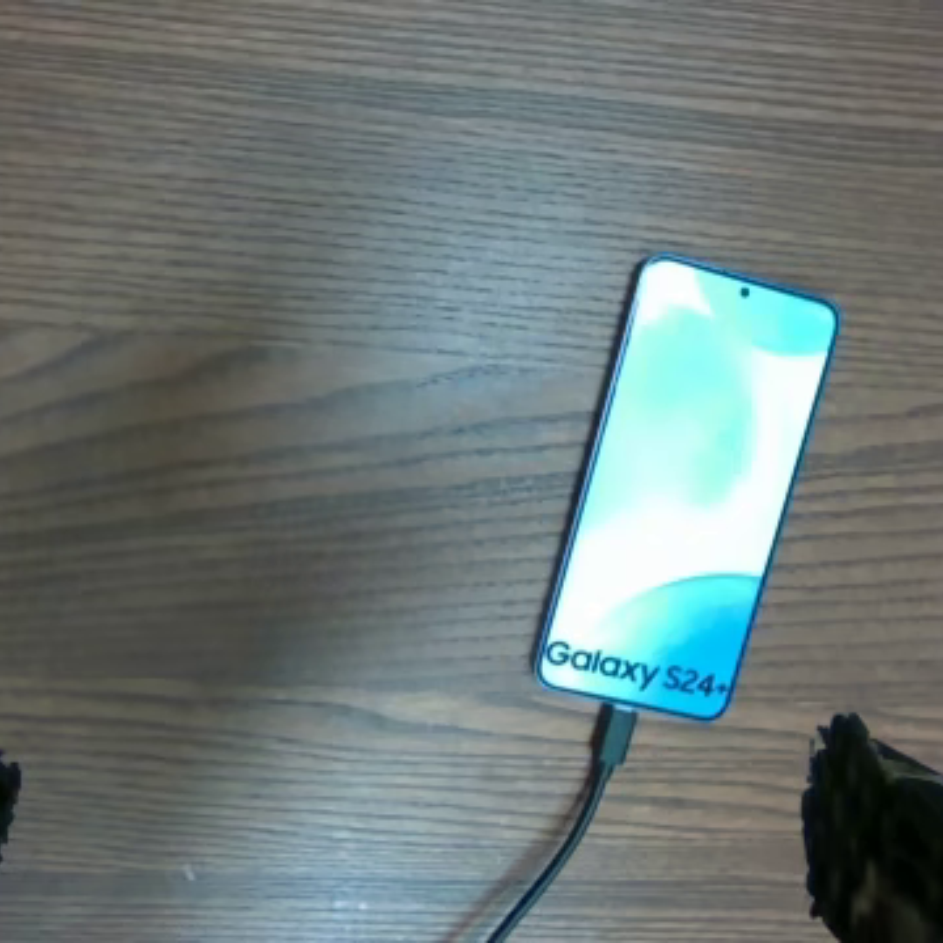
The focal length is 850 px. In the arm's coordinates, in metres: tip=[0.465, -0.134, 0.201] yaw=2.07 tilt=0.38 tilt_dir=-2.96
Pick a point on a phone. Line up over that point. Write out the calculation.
Phone: pixel (726, 339)
Where the gripper would land: (344, 512)
Error right in the image ≈ 0.133 m
Error up in the image ≈ 0.062 m
Image right, in the arm's axes = (cos(yaw), sin(yaw)) = (cos(2.07), sin(2.07)) = (-0.479, 0.878)
Image up, in the arm's axes = (-sin(yaw), cos(yaw)) = (-0.878, -0.479)
Move = error right * image right + error up * image up = 0.133 * (-0.479, 0.878) + 0.062 * (-0.878, -0.479) = (-0.118, 0.087) m
New position = tip + move = (0.465, -0.134) + (-0.118, 0.087) = (0.347, -0.047) m
Length of the move = sqrt((-0.118)^2 + 0.087^2) = 0.147 m
Lined up already (within 0.02 m)? 0.147 >= 0.02, so no
